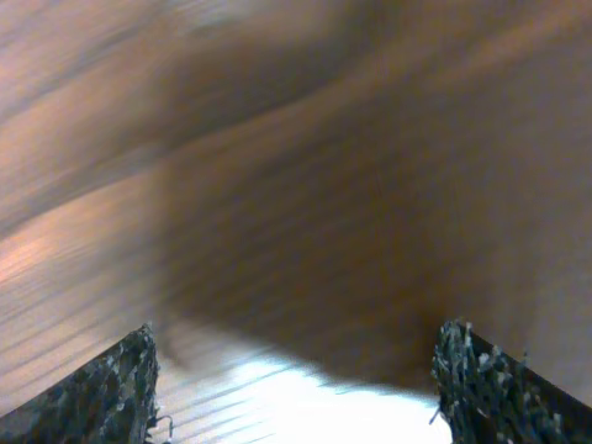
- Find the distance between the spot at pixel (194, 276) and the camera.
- The camera is 0.104 metres from the spot at pixel (194, 276).
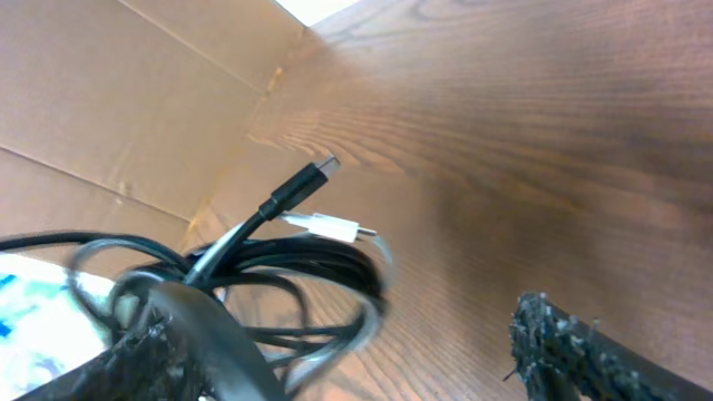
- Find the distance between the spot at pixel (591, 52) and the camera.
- The camera is 0.269 metres from the spot at pixel (591, 52).
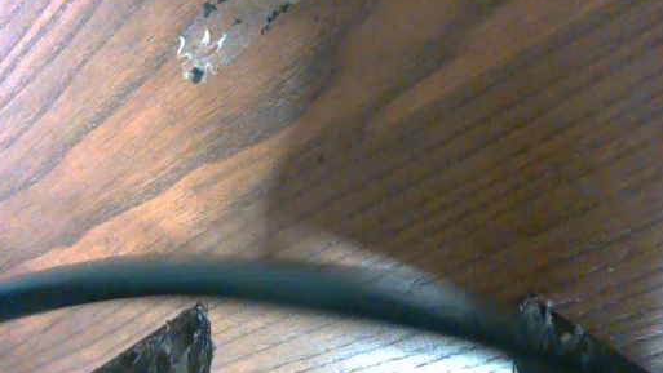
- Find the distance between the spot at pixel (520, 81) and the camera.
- The camera is 0.085 metres from the spot at pixel (520, 81).
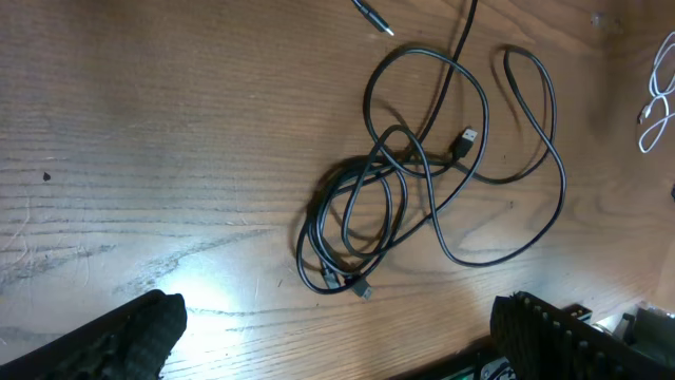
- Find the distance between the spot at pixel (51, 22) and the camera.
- The camera is 0.175 metres from the spot at pixel (51, 22).
